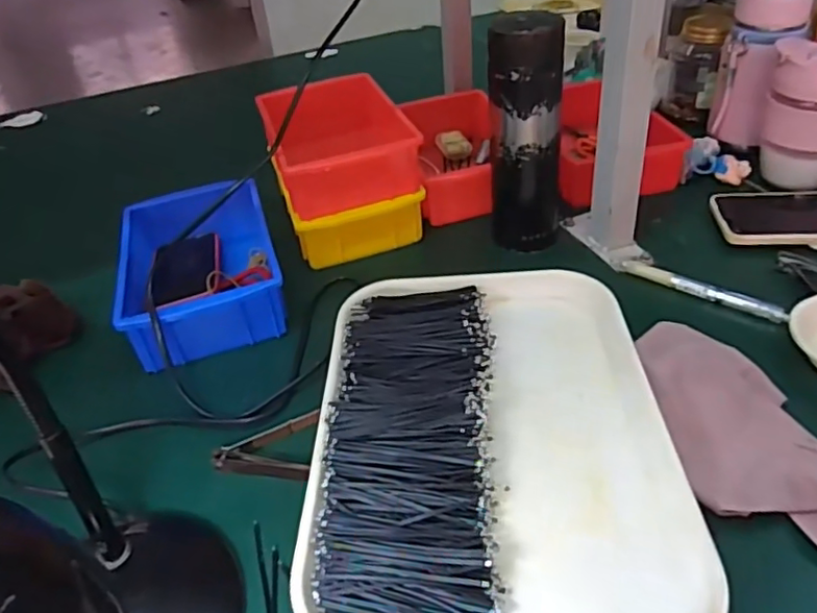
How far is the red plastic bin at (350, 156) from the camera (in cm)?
65.6
